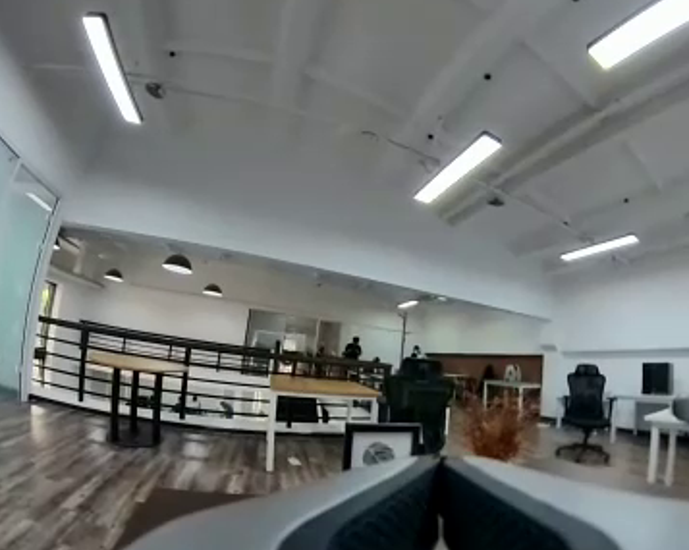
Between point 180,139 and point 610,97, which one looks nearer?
point 610,97

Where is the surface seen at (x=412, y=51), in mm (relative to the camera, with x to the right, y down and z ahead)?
(477, -2035, 2298)

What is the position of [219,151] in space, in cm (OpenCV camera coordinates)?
(-161.4, -154.3, 366.3)

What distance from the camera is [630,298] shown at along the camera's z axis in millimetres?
3212

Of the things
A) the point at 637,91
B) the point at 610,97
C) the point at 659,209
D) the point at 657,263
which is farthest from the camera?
the point at 657,263

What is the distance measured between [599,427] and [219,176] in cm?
538.8

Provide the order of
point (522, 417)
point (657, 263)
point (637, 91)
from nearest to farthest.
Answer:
point (522, 417) < point (637, 91) < point (657, 263)

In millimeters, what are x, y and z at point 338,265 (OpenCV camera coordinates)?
(-75, -122, 3724)

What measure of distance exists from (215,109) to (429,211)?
3123mm

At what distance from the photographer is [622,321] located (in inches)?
127.58

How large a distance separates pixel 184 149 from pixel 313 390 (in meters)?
3.285

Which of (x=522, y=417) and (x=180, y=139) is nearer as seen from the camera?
(x=522, y=417)

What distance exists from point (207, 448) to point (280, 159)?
335.6 cm

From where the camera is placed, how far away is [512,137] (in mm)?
2722

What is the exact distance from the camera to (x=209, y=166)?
3598mm

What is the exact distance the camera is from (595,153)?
234.0 centimetres

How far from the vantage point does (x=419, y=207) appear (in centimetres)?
422.3

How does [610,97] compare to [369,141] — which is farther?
[369,141]

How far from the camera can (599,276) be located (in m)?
3.826

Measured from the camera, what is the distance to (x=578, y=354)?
3.844 metres

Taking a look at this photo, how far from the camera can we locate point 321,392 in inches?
92.37

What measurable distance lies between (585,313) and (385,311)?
3.670 meters

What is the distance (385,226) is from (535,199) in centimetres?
211.9
